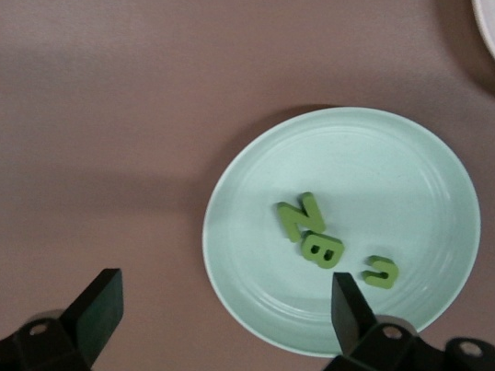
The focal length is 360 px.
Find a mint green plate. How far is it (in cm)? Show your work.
Pixel: (396, 195)
Edges: (206, 267), (473, 190)
Size in the image = √((473 − 206)² + (267 − 190)²) = 278 px
Real size ≈ 19.5 cm
Distance from the camera = focal length × real size ÷ size in the image = 360 × 19.5 ÷ 278 = 25.3 cm
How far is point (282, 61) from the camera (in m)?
0.251
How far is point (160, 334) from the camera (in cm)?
31.1
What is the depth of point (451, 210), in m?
0.260
